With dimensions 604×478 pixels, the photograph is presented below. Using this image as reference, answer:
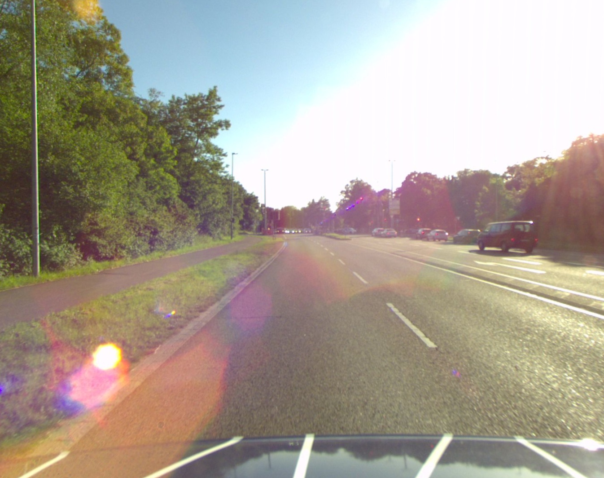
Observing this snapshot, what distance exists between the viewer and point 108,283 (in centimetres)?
1281

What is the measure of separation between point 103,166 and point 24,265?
20.2ft

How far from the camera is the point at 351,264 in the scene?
17.9 meters

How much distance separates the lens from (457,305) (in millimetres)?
8335

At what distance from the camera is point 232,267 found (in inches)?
675

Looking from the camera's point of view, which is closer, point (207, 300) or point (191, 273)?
point (207, 300)

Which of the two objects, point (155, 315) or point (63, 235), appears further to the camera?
point (63, 235)

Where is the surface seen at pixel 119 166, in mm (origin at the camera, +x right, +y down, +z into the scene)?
(-7552, -2987, 17044)

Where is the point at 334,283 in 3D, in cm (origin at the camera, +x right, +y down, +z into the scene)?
(98, 131, 1225)

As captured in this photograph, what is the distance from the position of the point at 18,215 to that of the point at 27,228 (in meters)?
0.77

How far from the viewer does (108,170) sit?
15.2 metres

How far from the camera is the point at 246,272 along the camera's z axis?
15.0 meters

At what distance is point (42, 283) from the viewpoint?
11830 millimetres

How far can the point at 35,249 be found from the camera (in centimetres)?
1203

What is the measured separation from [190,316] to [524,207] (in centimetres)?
5202

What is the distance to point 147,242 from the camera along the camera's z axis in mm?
21486

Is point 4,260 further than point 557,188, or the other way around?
point 557,188

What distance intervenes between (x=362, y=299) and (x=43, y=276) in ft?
30.5

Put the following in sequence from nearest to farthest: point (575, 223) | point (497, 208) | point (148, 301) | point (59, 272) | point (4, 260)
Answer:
point (148, 301)
point (4, 260)
point (59, 272)
point (575, 223)
point (497, 208)

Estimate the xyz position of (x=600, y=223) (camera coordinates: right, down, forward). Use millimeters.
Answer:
(25435, -1281, 34202)

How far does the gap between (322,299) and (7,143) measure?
12.8m

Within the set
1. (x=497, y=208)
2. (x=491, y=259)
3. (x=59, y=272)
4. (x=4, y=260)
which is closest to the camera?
(x=4, y=260)

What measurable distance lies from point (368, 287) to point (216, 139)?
34.3 m
